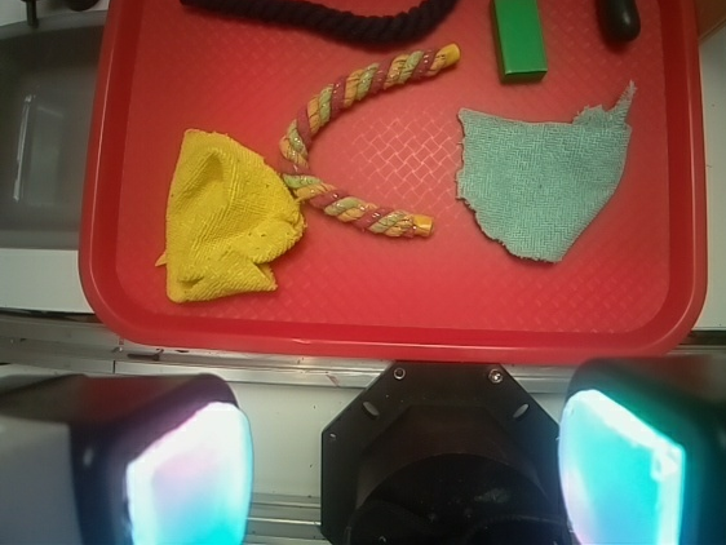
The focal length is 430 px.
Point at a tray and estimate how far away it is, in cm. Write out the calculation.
Location: (448, 296)
Opposite edges: (90, 141), (701, 146)
Size in pixels = √((701 - 90)² + (146 - 141)²) = 611 px
Physical size ≈ 42.7 cm
Depth = focal length × physical size / size in pixels = 430 × 42.7 / 611 = 30.1 cm
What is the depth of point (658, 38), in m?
0.304
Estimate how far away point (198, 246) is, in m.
0.275
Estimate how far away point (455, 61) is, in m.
0.293
